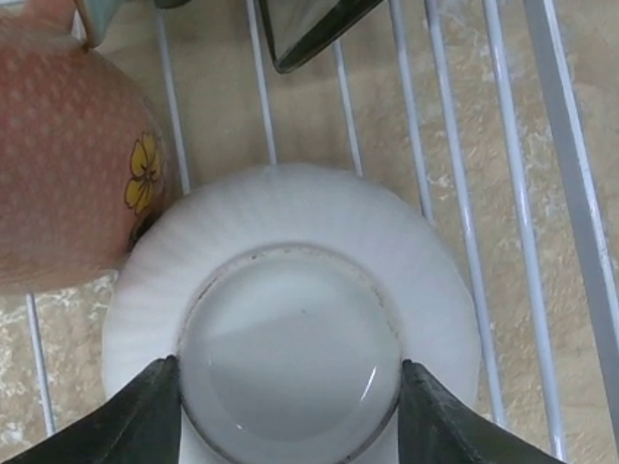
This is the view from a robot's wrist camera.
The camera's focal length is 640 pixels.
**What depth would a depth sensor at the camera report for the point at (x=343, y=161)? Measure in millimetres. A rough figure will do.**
roughly 247 millimeters

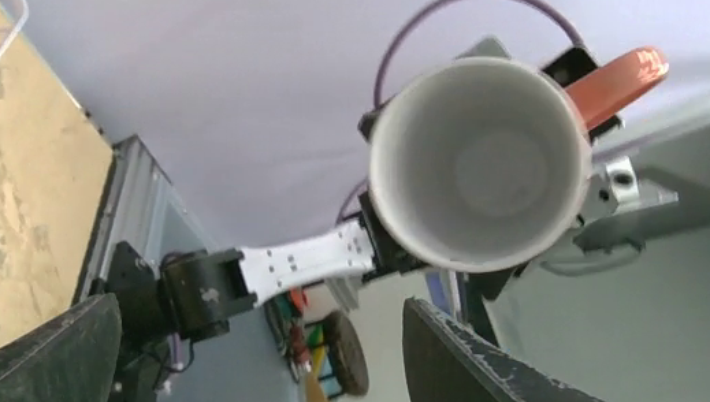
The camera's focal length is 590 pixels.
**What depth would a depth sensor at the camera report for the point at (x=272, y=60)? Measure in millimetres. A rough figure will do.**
roughly 769 millimeters

